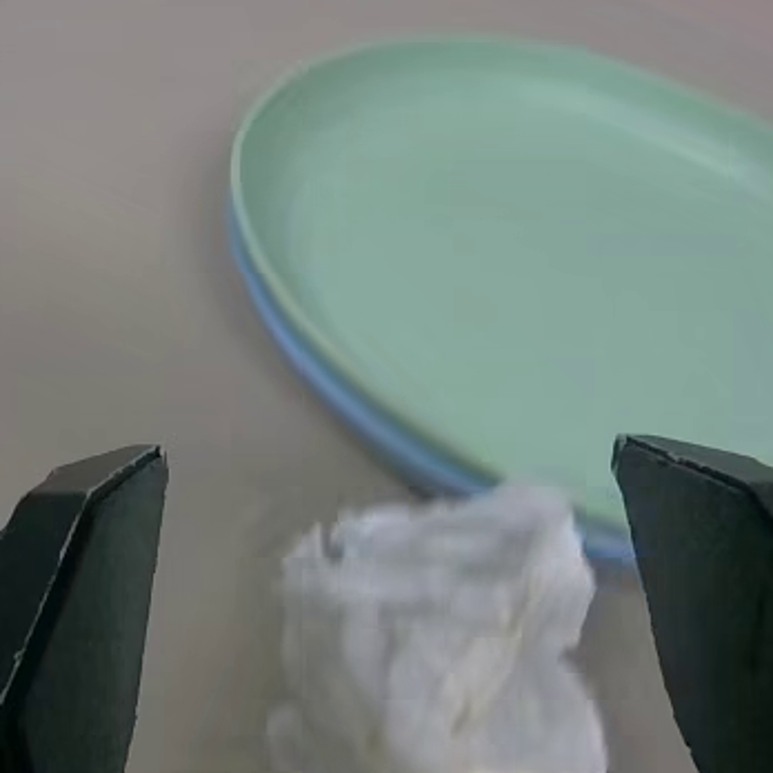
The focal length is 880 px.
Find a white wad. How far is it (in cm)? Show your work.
Location: (447, 680)
Endpoints: (269, 716), (591, 692)
Apparent size = √((591 − 269)² + (716 − 692)²) = 323 px
True size ≈ 4.5 cm
Distance from the camera = focal length × true size / apparent size = 880 × 4.5 / 323 = 12.3 cm
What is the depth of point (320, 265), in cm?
22.2
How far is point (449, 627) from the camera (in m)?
0.117
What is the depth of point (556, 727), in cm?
11.6
